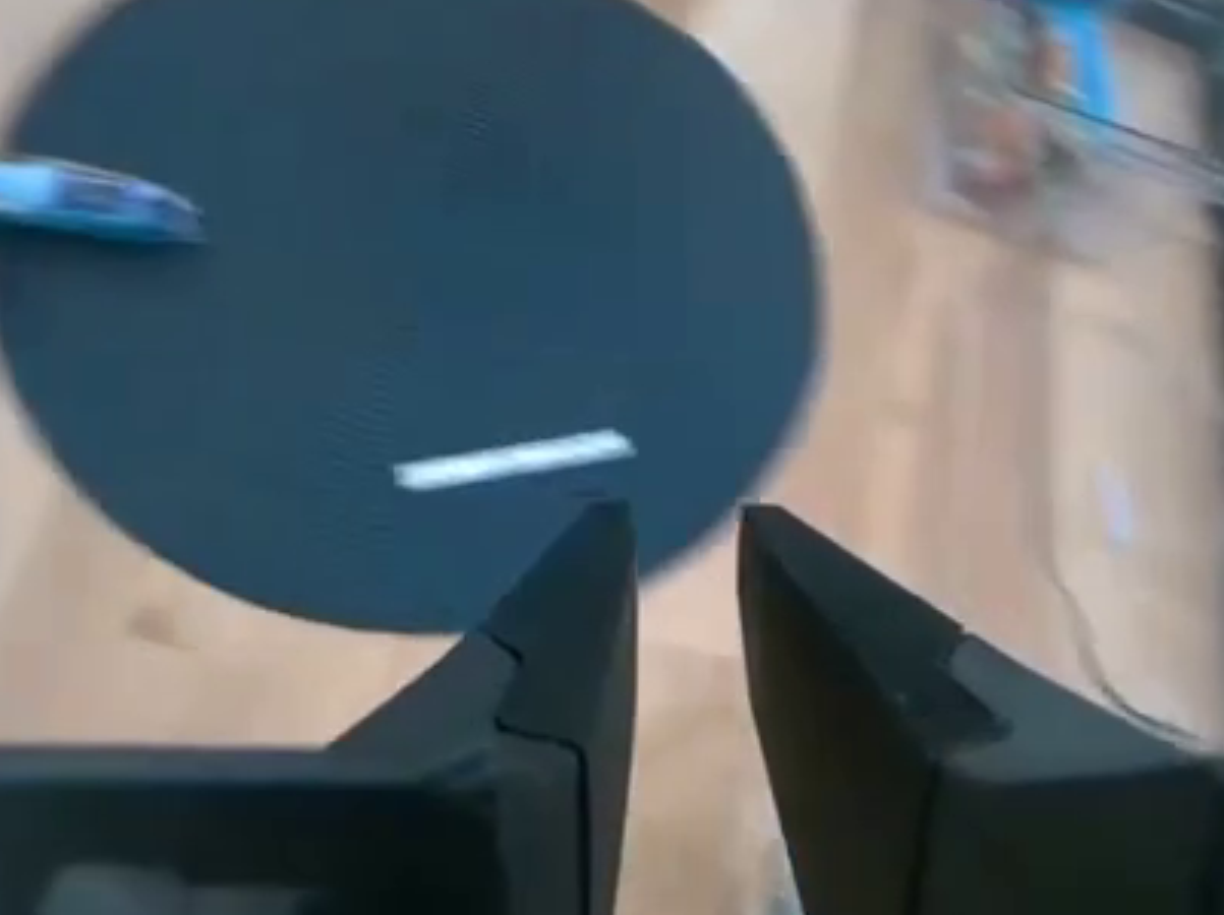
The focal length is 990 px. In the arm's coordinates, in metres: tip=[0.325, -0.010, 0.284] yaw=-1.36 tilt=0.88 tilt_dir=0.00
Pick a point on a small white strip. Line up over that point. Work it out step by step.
Small white strip: pixel (593, 446)
Going straight down, the gripper lands at: (420, 827)
Gap right in the picture ≈ 0.063 m
Gap up in the picture ≈ 0.157 m
Picture right, in the arm's axes = (cos(yaw), sin(yaw)) = (cos(-1.36), sin(-1.36)) = (0.209, -0.978)
Picture up, in the arm's axes = (-sin(yaw), cos(yaw)) = (0.978, 0.209)
Move = gap right × picture right + gap up × picture up = 0.063 × (0.209, -0.978) + 0.157 × (0.978, 0.209) = (0.167, -0.029) m
Goal = tip + move = (0.325, -0.010) + (0.167, -0.029) = (0.492, -0.039) m
Length of the move = √(0.167² + (-0.029)²) = 0.169 m
Lined up to begin with (within 0.02 m)? 0.169 ≥ 0.02, so no
